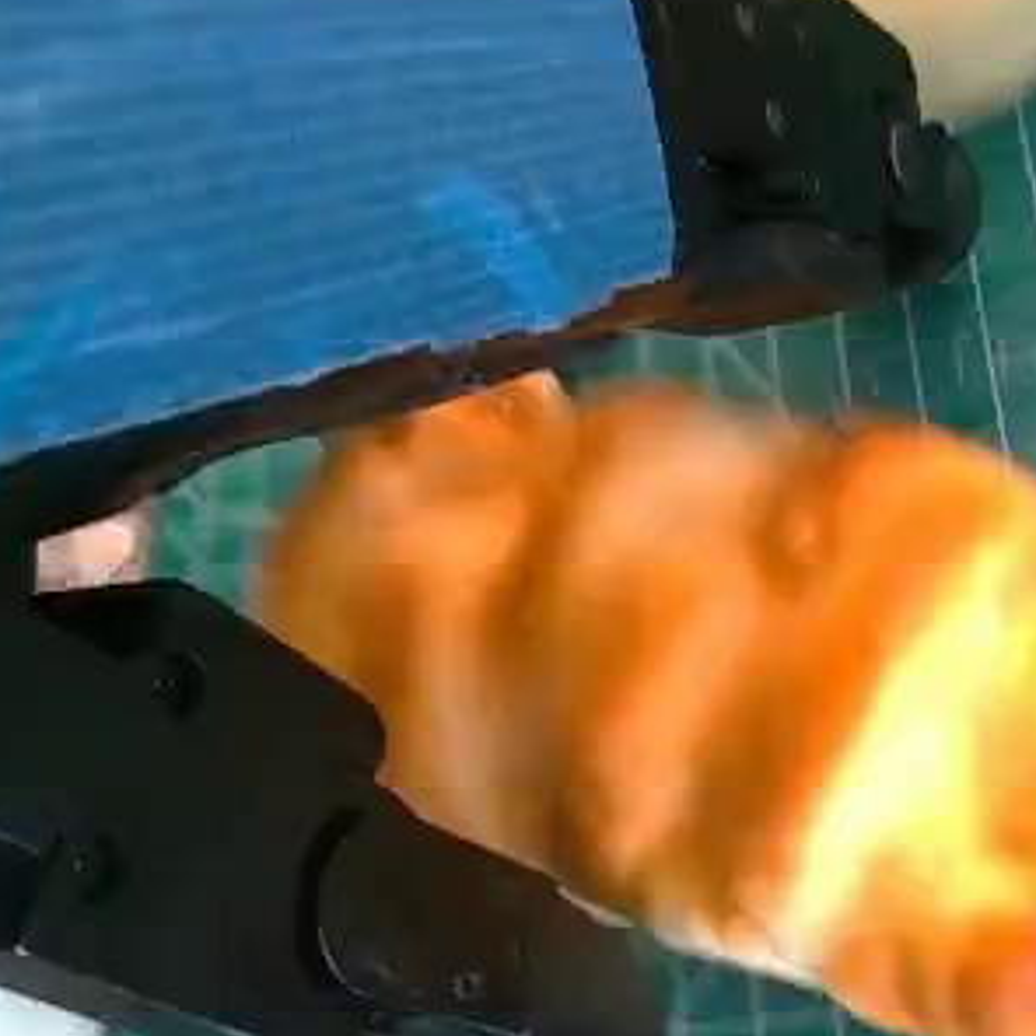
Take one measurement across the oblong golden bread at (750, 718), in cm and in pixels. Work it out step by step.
Real size ≈ 5.4 cm
Edges: (694, 953), (822, 423)
Size in the image = √((822 - 694)² + (953 - 423)²) = 545 px
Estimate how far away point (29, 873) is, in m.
0.077
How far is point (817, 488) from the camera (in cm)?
13.4
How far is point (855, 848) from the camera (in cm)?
12.1
